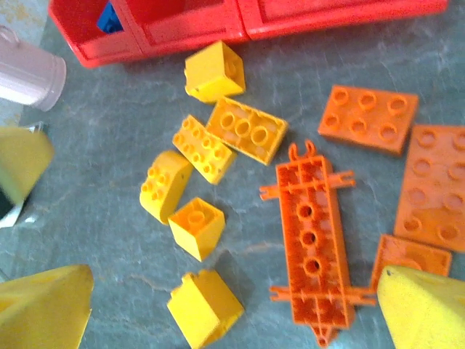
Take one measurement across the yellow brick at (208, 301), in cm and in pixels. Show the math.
Physical span ~ 4.4 cm
Edge pixels: (178, 325), (227, 287)
Span in pixels = sqrt((227 - 178)**2 + (325 - 287)**2) = 62 px
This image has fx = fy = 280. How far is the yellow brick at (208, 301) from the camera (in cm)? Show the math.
Depth = focal length * physical span / span in pixels = 280 * 4.4 / 62 = 19.9 cm
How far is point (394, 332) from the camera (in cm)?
8.6
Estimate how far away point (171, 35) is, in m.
0.25
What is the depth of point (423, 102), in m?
0.17
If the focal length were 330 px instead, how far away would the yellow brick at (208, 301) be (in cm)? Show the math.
Depth = focal length * physical span / span in pixels = 330 * 4.4 / 62 = 23.4 cm
